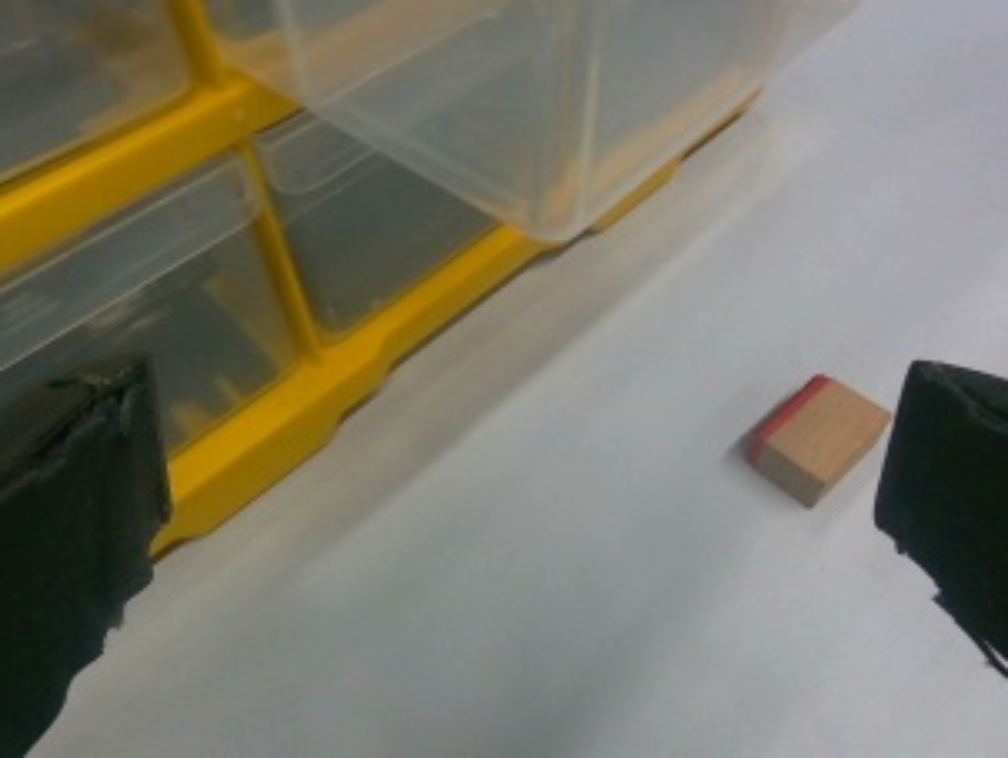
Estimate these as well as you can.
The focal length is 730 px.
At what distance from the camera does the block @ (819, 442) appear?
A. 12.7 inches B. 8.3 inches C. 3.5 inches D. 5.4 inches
B.
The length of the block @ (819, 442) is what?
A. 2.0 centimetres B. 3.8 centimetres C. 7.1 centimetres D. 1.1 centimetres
B.
